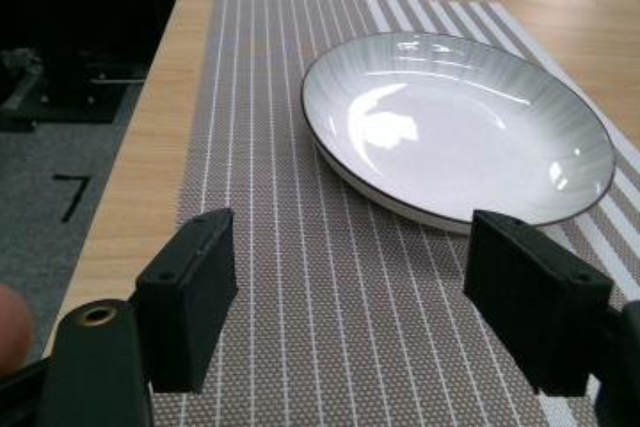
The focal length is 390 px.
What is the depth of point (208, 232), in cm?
8.4
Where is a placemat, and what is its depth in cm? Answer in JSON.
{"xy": [358, 344], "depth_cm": 16.3}
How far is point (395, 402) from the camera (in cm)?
14.9
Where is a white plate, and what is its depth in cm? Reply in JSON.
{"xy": [456, 132], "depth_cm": 26.1}
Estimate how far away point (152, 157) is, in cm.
22.3
